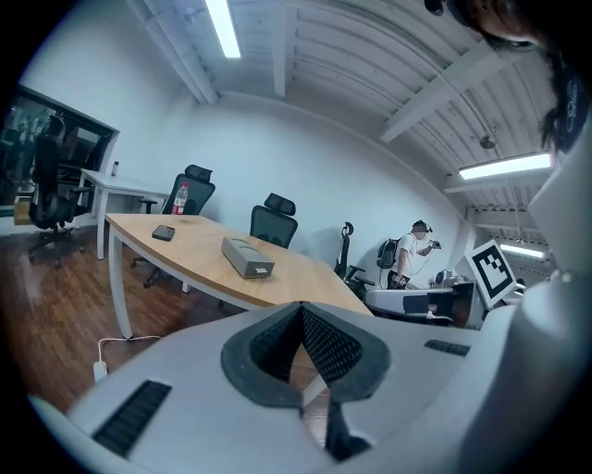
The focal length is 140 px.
Query: From this vantage point, how far off is the point at (331, 158) (meters)? Round it.
Result: It's 1.9 m away.
Query: Depth estimate for the point at (339, 243), please. Use meters. Round it.
Result: 2.1 m.
Query: what is the distance from camera to the point at (358, 250) minus the distance to the person at (407, 260)
Use meters. Round it.
Result: Just about 0.6 m.
Query: In this picture, how far from the camera is the point at (420, 213) (meters)? Round it.
Result: Maybe 2.1 m.
